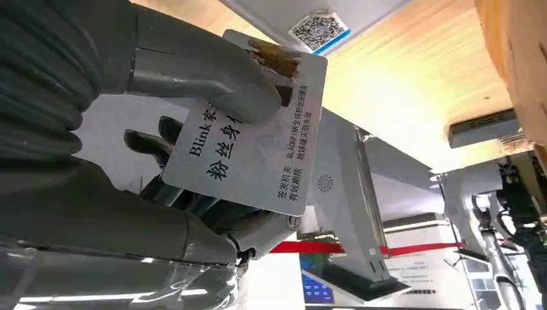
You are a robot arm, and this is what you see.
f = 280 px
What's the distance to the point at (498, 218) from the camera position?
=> 1.69 meters.
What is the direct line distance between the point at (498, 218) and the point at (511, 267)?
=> 0.28 meters.
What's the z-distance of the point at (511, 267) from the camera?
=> 1.62 meters.
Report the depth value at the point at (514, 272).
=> 1.62 meters.
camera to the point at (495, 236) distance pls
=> 1.70 meters.
